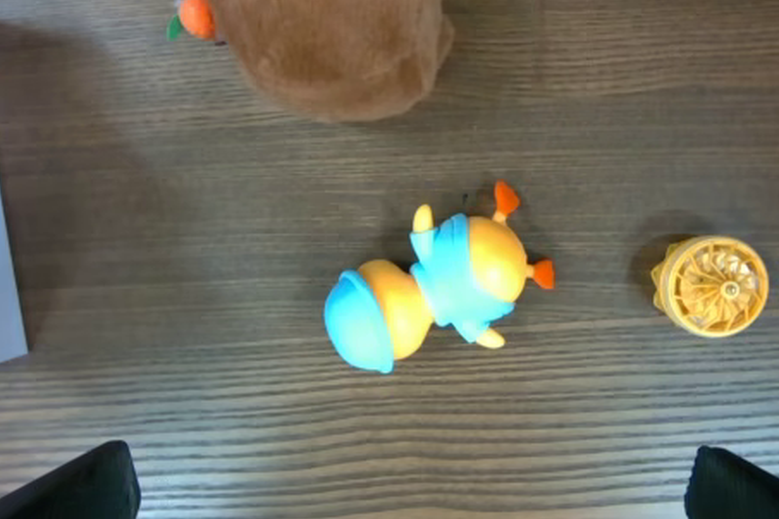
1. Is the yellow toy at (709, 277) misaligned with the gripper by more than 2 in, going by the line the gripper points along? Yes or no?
Yes.
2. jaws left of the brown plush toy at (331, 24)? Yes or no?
No.
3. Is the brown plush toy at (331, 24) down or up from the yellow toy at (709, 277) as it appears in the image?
Up.
